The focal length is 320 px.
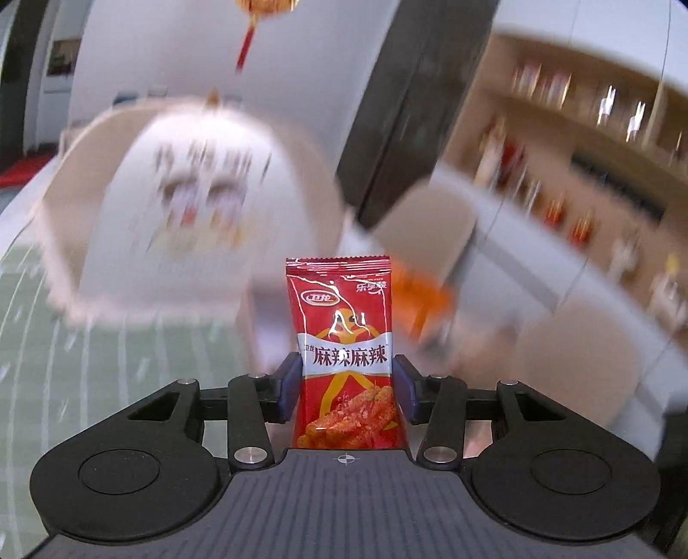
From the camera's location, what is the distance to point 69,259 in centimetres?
36.4

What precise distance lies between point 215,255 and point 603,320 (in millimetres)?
965

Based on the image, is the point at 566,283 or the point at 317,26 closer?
the point at 566,283

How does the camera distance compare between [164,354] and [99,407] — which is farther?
[164,354]

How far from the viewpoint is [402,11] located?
148.6cm

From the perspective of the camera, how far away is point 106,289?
342 mm

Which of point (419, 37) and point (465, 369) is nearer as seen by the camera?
point (465, 369)

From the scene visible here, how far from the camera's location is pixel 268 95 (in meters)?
1.666

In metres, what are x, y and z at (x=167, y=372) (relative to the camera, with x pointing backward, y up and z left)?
(-0.312, -0.099, 0.198)

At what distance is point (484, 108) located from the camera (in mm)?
1295

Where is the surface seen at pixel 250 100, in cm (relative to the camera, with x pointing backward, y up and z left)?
(-163.5, 109.5, 55.7)

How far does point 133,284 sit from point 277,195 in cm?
24.6

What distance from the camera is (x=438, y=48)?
1362mm

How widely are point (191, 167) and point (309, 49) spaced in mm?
1726

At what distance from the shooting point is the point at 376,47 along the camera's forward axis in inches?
66.99

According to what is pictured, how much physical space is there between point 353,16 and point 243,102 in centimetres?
90.8

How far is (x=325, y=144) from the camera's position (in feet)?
6.734

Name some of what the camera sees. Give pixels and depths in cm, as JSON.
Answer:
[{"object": "red spicy-strip snack packet", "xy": [341, 326], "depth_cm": 15.4}]
